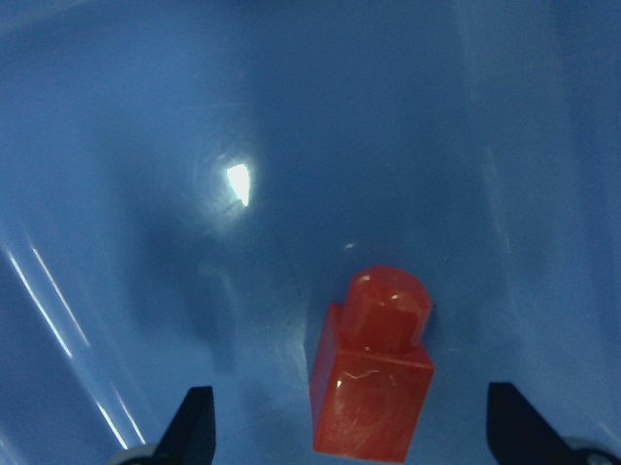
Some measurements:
<question>For the red block, give the up-or-down offset from the gripper's boresight in the wrist image. (Unit: centimeters)</question>
<answer>In the gripper frame, the vertical correction needed to align with the red block is 2.0 centimeters up.</answer>
<question>How far left or right should I steer the arm to line up with the red block, in centimeters?</question>
<answer>Taken left-right from the claw, the red block is located 0.6 centimeters right.</answer>
